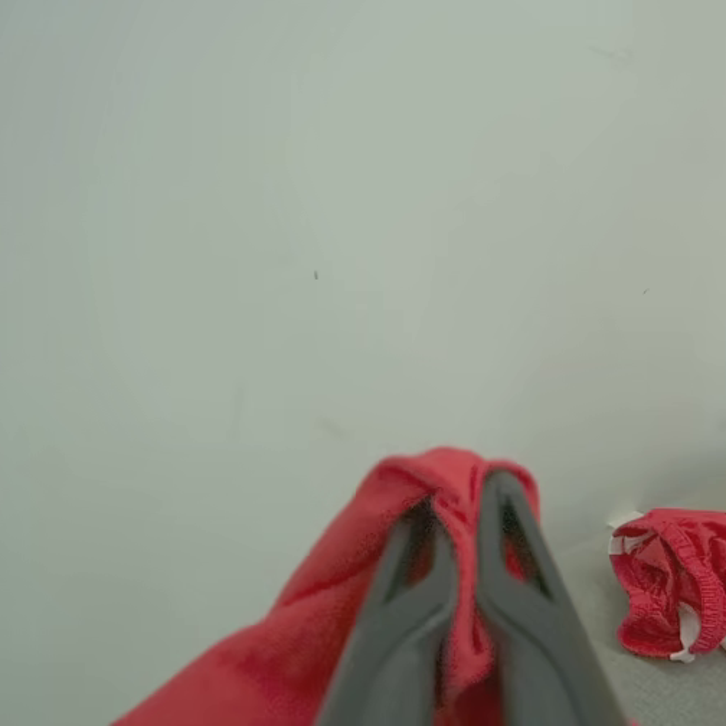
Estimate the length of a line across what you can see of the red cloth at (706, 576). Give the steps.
True span ≈ 11.8 cm
Edge pixels: (705, 653), (707, 512)
Span in the image = sqrt((707 - 705)^2 + (653 - 512)^2) = 141 px
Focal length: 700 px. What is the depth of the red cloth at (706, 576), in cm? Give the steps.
Distance = focal length * true span / span in the image = 700 * 11.8 / 141 = 58.6 cm
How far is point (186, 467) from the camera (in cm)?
65.0
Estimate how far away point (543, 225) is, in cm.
85.5
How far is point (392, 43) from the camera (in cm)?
65.2
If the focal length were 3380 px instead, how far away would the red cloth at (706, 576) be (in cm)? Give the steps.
Distance = focal length * true span / span in the image = 3380 * 11.8 / 141 = 282.9 cm
